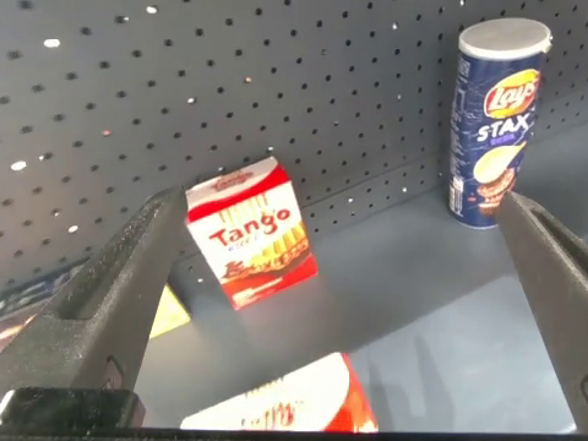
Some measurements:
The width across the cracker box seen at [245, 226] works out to 10.1 centimetres.
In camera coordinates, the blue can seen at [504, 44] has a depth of 33.7 centimetres.
